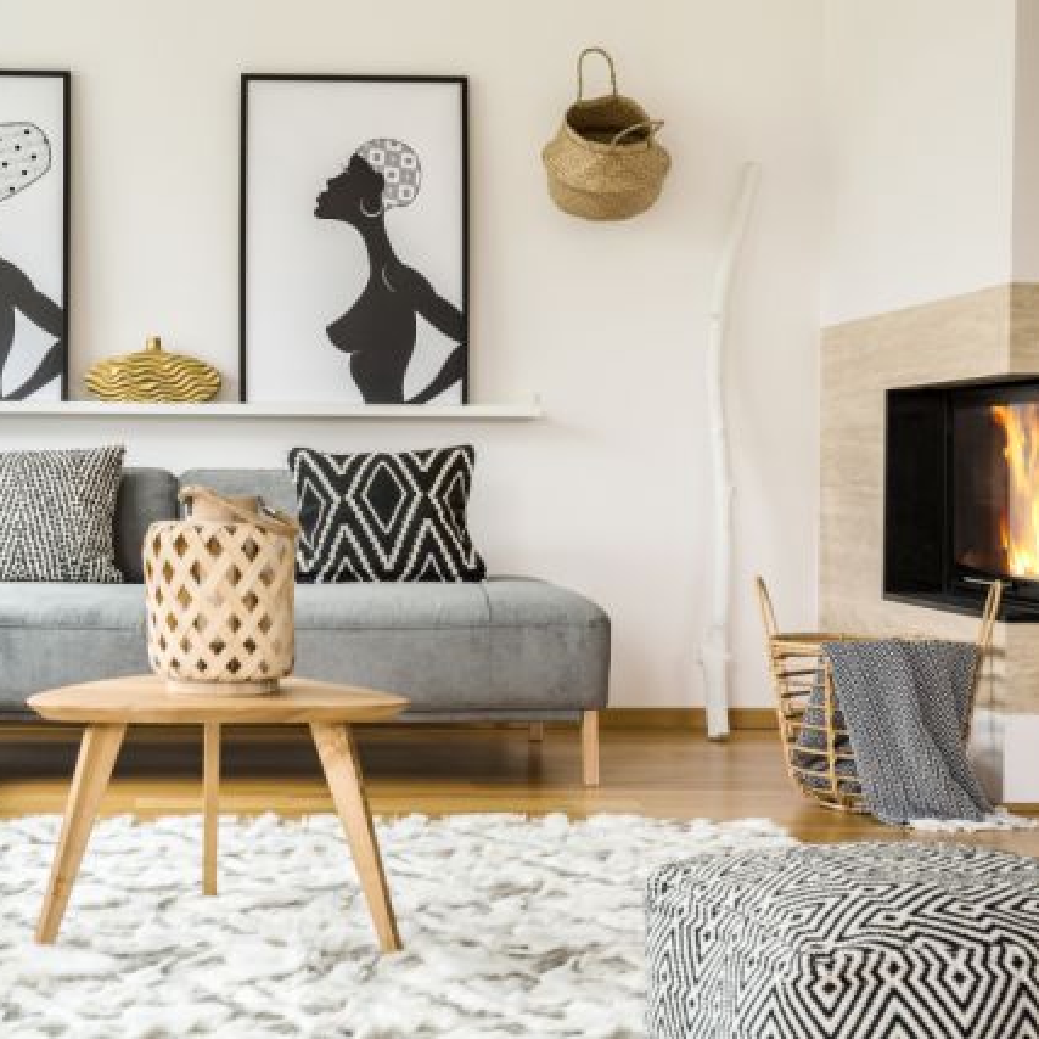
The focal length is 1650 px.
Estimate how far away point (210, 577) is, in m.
2.623
